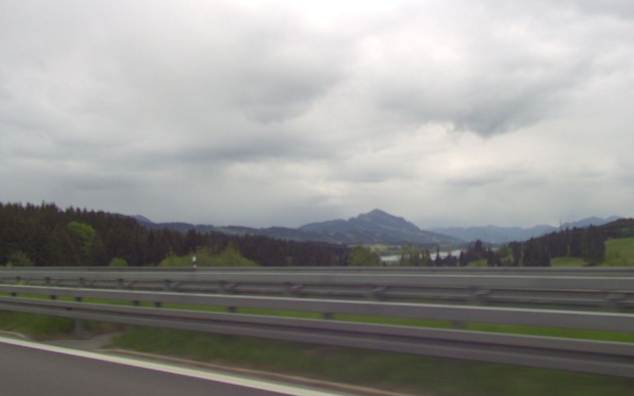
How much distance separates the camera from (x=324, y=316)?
8.58 m

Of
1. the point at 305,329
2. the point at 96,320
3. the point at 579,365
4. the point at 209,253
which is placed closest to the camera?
the point at 579,365

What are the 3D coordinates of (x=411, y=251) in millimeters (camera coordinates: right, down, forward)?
(5178, 2891, 35719)

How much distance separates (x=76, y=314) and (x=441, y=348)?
833 centimetres

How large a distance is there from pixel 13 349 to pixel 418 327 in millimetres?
7663

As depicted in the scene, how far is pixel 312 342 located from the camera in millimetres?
8295

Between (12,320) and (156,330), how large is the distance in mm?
5985

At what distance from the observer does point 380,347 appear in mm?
7581

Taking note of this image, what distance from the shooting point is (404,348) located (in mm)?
7333

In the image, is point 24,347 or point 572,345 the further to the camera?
point 24,347

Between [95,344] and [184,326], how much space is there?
363 cm

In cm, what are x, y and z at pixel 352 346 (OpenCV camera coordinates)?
(44, 175, 791)

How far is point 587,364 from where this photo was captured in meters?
5.94

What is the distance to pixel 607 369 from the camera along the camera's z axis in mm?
5823

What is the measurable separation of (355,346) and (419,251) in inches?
1108

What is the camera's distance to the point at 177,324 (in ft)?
34.3

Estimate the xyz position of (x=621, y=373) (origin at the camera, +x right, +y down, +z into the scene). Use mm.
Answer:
(2700, 1512, 5650)

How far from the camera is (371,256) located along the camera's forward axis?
38.4 m

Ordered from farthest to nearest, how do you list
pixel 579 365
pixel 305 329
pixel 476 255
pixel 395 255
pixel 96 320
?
1. pixel 395 255
2. pixel 476 255
3. pixel 96 320
4. pixel 305 329
5. pixel 579 365

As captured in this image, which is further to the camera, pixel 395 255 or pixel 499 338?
pixel 395 255

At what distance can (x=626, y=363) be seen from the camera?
571 cm

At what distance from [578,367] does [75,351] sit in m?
8.94

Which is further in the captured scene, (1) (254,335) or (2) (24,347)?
(2) (24,347)
